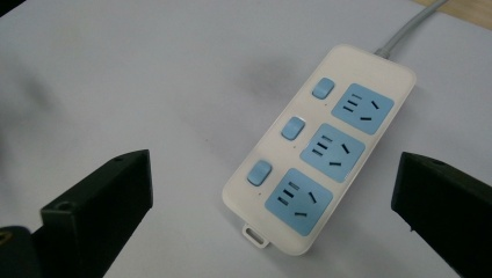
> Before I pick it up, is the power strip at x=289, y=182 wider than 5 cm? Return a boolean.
true
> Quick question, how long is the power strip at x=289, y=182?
17.5 cm
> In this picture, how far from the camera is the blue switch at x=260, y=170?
18.0 cm
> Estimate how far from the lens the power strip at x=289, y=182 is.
17.3 cm
